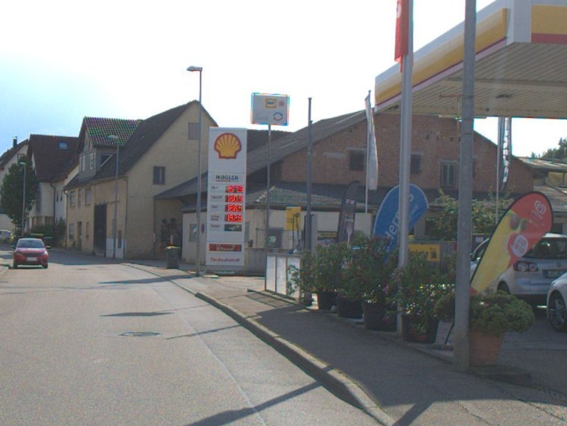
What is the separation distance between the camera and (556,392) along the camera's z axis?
10.6 metres

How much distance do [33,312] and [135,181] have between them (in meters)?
50.9

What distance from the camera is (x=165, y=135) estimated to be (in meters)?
72.2

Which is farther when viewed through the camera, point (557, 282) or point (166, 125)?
point (166, 125)

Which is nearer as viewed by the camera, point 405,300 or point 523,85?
point 405,300

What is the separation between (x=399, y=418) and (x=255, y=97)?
19.9 metres

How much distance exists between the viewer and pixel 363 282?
15.9 meters

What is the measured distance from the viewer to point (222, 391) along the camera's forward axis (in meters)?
10.5

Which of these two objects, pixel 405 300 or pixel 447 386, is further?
pixel 405 300

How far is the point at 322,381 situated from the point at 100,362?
9.87ft

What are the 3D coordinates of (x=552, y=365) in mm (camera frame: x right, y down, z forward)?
(3324, 1812, 13009)

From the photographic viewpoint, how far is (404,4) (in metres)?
15.1

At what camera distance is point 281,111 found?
28.2 m

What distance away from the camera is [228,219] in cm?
4488

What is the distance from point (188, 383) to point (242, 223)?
33.9m

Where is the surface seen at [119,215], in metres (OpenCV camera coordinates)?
(-11.99, 0.17, 73.13)

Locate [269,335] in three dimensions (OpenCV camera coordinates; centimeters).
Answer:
(-23, 184, 1609)

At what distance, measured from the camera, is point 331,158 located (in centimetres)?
6294

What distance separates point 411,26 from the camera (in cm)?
1502

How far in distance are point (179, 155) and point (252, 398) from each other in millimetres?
63243

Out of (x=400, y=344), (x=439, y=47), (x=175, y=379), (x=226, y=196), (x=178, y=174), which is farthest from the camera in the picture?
(x=178, y=174)

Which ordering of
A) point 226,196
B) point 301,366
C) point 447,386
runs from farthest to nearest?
point 226,196
point 301,366
point 447,386

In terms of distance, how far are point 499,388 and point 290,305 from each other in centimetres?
1165
